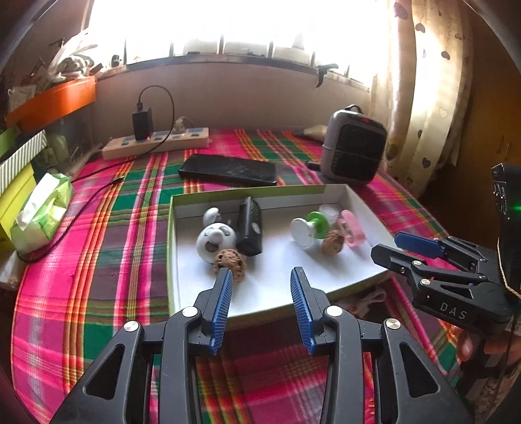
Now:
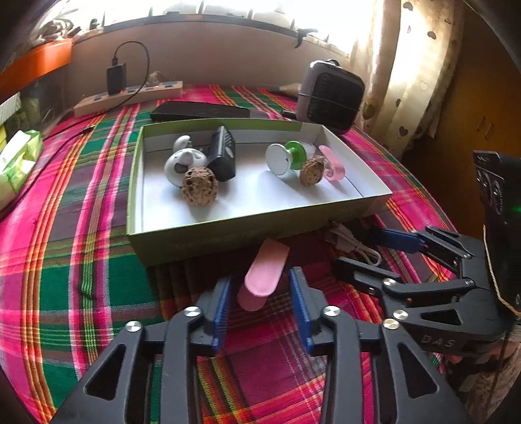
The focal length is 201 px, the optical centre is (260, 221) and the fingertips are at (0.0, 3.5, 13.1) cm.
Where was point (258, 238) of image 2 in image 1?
[281, 318]
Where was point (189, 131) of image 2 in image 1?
[217, 201]
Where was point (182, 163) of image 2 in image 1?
[213, 242]
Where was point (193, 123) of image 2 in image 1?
[221, 193]
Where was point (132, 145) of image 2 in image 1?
[162, 207]
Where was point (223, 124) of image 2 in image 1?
[249, 194]
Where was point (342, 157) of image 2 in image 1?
[363, 220]
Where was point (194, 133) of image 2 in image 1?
[222, 202]
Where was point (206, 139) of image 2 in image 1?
[234, 207]
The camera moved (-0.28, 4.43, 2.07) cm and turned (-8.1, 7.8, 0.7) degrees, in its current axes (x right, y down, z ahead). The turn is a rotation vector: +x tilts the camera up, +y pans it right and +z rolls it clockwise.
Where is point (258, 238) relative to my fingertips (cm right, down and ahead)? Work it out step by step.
In image 1: (281, 318)
Lens distortion: too large to triangulate
Depth by eye ≈ 14.2 cm
Right of the camera = (x - centre x) · depth / focal length = (258 - 260) · 14.2 / 201 = -0.1 cm
Down from the camera = (y - centre y) · depth / focal length = (238 - 221) · 14.2 / 201 = 1.2 cm
From the fingertips = (right, down, depth) - fingertips = (-0.1, 1.2, 14.2) - (0.0, 3.5, 13.1) = (-0.1, -2.3, 1.1) cm
Would the fingertips close on that exact spot? no
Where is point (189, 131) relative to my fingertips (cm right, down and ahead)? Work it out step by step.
In image 1: (217, 201)
Lens distortion: too large to triangulate
Depth by eye ≈ 19.7 cm
Right of the camera ≈ -7.8 cm
Down from the camera ≈ -9.9 cm
From the fingertips = (right, down, depth) - fingertips = (-7.8, -9.9, 19.7) - (0.0, 3.5, 13.1) = (-7.8, -13.4, 6.6) cm
Would the fingertips close on that exact spot? no
